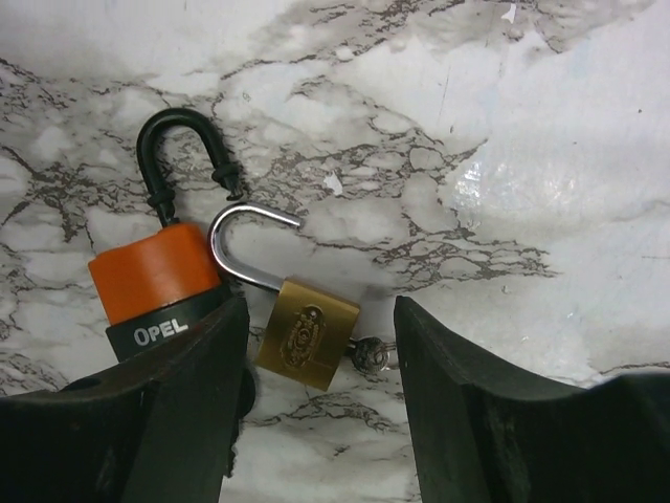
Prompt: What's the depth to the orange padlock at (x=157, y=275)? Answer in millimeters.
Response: The orange padlock at (x=157, y=275) sits about 145 mm away.

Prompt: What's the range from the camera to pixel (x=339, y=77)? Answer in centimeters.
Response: That's 15.1 cm.

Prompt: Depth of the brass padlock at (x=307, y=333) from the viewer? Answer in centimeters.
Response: It's about 15.3 cm away.

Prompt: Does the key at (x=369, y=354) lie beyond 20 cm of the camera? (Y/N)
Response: N

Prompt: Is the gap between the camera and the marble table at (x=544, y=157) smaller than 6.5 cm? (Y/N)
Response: N

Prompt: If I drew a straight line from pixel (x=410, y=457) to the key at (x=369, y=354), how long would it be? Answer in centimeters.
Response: Around 5.0 cm, point to point.

